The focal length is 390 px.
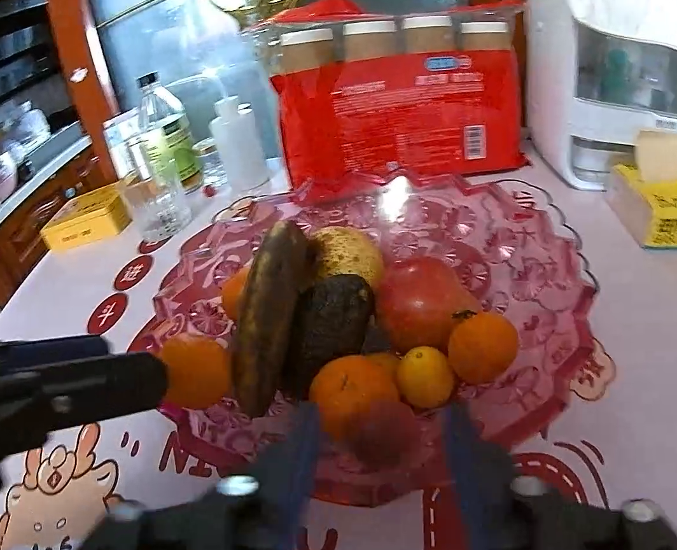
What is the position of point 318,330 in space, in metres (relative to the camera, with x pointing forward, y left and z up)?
(0.209, 0.011, -0.030)

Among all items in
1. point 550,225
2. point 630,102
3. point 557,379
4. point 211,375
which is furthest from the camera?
point 630,102

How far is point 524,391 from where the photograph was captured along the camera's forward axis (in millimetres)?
162

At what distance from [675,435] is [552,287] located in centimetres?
13.4

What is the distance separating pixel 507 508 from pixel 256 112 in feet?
2.052

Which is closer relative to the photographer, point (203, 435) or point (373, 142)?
point (203, 435)

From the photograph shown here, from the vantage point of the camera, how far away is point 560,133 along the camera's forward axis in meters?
0.362

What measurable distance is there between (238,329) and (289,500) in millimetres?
123

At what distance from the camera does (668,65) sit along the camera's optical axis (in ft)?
0.868

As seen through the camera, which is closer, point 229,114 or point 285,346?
point 285,346

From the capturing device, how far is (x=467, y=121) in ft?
1.307

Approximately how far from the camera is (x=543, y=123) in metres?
0.401

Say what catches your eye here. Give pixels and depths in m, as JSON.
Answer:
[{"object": "small red fruit", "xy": [380, 436], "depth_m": 0.168}]

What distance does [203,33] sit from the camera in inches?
19.95

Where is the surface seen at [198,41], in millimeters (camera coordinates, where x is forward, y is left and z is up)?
(515, 232, 376)

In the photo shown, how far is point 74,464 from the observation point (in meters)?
0.232

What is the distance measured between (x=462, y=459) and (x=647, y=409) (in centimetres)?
19.9

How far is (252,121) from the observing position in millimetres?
485
